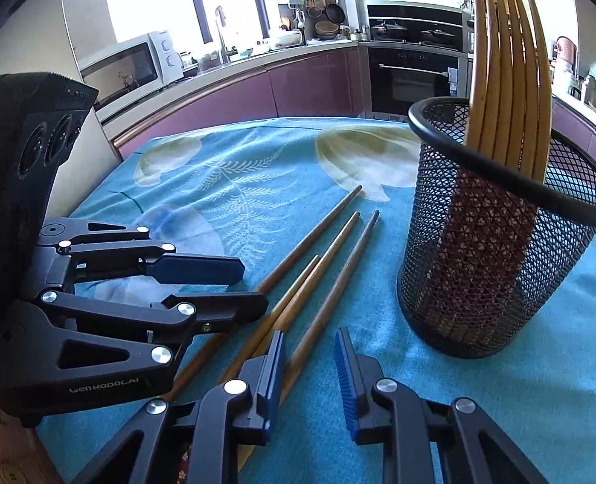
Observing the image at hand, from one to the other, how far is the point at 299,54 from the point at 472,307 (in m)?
1.443

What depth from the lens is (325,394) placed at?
4.11 inches

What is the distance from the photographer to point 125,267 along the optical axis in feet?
0.396

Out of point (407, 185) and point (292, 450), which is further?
point (407, 185)

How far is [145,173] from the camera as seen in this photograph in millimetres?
337

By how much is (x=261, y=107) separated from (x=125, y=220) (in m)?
0.905

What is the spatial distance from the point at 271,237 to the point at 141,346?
124mm

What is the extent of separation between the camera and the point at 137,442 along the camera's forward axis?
47mm

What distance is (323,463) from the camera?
0.081 meters

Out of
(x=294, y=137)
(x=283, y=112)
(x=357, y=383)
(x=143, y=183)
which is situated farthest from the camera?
(x=283, y=112)

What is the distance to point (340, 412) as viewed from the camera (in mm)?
97

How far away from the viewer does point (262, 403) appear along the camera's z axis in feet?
0.231

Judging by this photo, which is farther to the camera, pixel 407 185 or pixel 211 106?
pixel 211 106

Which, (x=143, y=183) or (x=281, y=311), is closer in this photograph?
(x=281, y=311)

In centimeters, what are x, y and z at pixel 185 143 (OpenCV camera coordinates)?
(-17.2, -15.6, 35.7)

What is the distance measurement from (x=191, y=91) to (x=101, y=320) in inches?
32.04

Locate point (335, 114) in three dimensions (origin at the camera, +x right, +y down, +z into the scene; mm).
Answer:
(262, -931, 1728)

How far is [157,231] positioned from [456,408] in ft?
0.819

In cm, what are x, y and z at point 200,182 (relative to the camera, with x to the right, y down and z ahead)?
(-10.3, -6.5, 26.1)

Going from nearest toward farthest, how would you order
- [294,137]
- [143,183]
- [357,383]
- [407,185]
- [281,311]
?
[357,383] < [281,311] < [407,185] < [294,137] < [143,183]

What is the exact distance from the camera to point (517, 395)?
77 millimetres

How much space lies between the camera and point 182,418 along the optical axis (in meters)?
0.063

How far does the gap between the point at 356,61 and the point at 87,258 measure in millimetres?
2383
